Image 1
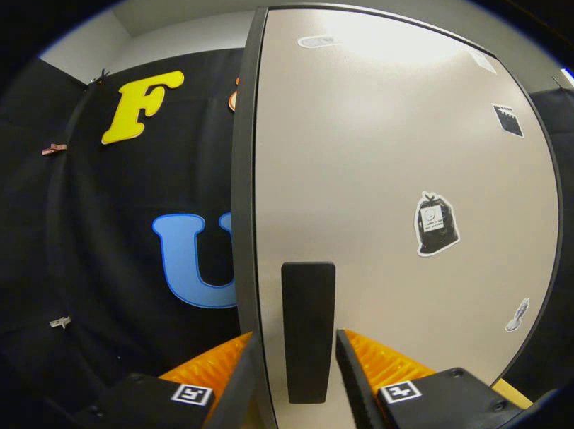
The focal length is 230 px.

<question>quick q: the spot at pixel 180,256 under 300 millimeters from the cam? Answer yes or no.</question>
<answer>no</answer>
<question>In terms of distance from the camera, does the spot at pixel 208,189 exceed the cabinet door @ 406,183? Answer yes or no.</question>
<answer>yes</answer>
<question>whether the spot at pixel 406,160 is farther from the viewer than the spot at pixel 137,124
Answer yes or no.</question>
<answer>no</answer>
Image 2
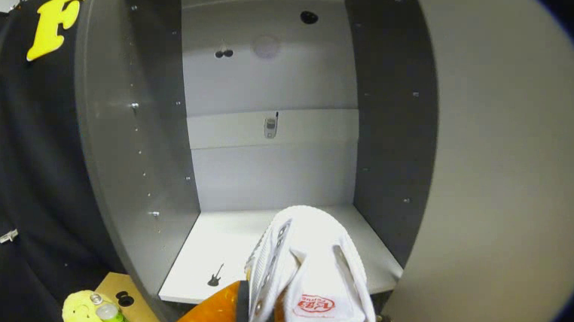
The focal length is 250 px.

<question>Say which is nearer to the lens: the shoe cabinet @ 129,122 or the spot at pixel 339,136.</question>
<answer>the shoe cabinet @ 129,122</answer>
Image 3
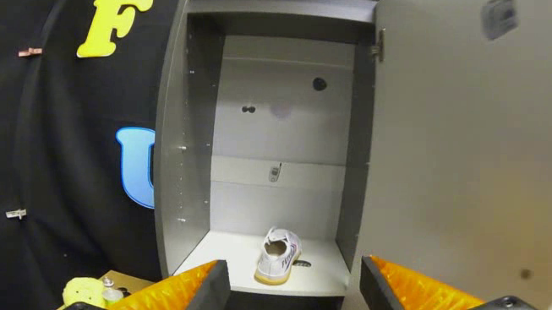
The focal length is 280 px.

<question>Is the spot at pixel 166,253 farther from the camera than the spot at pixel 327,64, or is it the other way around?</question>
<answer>the spot at pixel 327,64</answer>
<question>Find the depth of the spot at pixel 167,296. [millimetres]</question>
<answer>102 millimeters</answer>
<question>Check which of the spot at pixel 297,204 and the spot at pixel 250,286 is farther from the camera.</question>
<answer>the spot at pixel 297,204</answer>
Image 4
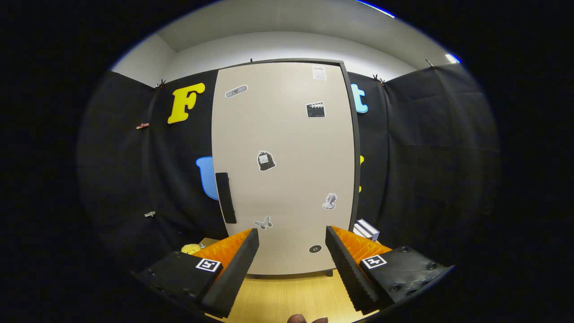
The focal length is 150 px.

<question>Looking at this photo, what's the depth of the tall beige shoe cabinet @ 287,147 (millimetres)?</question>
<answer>300 millimeters</answer>
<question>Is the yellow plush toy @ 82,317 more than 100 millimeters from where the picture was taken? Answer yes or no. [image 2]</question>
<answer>yes</answer>
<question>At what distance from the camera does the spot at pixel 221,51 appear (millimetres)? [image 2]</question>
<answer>422 millimeters</answer>
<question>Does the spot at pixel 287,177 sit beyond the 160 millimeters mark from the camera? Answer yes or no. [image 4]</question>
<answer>yes</answer>
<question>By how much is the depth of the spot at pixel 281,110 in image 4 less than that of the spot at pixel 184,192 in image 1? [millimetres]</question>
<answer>323 millimeters</answer>
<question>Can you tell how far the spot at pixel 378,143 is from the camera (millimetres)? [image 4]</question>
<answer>899 millimeters</answer>
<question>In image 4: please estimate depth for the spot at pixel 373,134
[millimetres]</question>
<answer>891 millimeters</answer>
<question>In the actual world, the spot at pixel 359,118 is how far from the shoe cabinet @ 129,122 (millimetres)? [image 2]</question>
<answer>396 millimeters</answer>
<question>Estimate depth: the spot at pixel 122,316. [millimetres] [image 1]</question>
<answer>538 millimeters</answer>
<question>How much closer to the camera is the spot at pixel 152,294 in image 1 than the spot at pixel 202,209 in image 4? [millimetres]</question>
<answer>182 millimeters</answer>
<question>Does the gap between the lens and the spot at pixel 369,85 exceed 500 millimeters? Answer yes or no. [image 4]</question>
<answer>yes</answer>
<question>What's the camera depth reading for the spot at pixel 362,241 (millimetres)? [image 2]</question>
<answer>362 millimeters</answer>
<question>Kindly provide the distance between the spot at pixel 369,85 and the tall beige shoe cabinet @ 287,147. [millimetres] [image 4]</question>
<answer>1071 millimeters</answer>
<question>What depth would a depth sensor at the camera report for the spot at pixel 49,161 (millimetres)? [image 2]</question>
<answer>488 millimeters</answer>
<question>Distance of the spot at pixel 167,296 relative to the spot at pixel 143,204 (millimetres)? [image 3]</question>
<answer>797 millimeters</answer>
